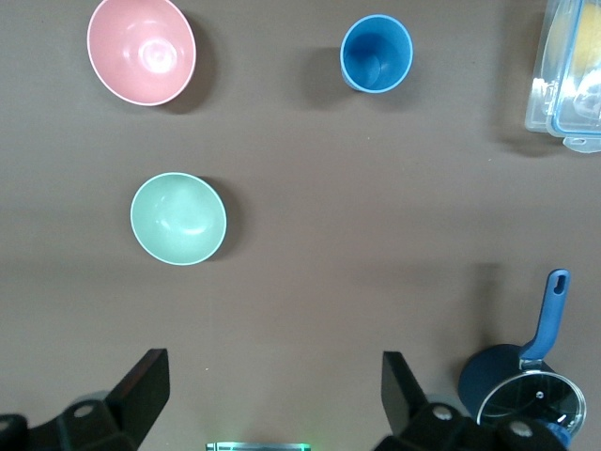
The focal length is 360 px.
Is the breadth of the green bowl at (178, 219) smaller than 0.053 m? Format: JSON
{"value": false}

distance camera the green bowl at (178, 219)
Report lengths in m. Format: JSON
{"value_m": 0.499}

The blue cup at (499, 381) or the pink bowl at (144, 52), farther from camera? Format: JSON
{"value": "blue cup"}

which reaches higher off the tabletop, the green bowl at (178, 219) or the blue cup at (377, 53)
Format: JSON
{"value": "blue cup"}

